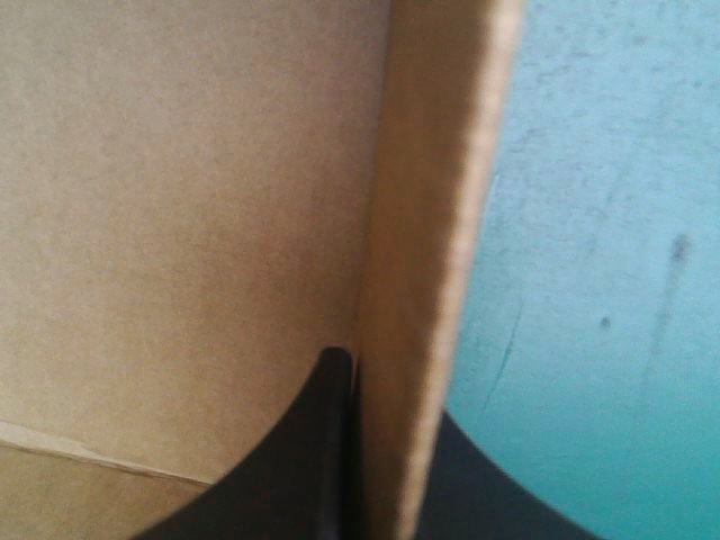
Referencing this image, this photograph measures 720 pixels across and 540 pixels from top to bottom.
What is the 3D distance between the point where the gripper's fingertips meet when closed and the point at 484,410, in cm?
11.4

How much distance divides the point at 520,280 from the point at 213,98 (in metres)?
0.133

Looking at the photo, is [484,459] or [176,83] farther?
[176,83]

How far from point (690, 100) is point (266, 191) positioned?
15.8 cm

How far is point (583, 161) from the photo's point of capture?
20.8cm

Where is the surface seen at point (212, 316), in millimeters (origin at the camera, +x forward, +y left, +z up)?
(211, 55, -28)

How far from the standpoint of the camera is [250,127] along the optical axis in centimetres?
20.2

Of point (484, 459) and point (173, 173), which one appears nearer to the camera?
point (484, 459)

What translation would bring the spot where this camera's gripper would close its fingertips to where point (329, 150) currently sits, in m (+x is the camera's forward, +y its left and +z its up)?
(0.080, 0.012, 0.066)

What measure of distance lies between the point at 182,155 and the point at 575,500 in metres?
0.203

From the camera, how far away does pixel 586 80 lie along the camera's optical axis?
204 millimetres

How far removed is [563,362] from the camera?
217 millimetres

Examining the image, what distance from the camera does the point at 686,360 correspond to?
0.704ft

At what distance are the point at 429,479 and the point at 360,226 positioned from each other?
0.447 ft

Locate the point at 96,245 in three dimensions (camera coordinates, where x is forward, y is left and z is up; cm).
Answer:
(21.0, 9.8, -0.1)

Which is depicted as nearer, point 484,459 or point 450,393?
point 484,459

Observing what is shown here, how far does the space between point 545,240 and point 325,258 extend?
0.274ft

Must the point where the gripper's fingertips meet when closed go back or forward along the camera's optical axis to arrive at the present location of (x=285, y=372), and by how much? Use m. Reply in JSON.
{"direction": "forward", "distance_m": 0.090}

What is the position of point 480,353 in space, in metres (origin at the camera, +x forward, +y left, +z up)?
(0.218, -0.048, -0.043)

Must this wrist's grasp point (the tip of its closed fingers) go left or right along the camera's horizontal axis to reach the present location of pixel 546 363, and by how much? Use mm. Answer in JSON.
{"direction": "right", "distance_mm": 72}

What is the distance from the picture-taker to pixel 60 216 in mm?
209

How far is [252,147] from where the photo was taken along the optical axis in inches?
7.99

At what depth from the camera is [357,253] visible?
205mm

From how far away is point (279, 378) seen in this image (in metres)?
0.212

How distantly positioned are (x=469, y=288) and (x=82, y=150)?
0.153 metres
